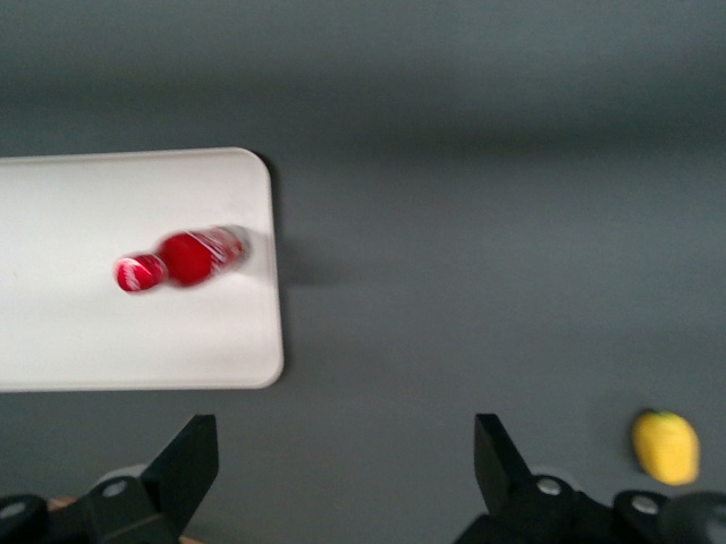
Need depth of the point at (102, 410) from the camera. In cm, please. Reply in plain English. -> The camera is separated from the point at (102, 410) by 51.5 centimeters.
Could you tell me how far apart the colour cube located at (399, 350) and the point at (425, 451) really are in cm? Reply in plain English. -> No colour cube in view, so I can't say.
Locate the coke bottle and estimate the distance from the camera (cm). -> (188, 260), 34.3 centimeters
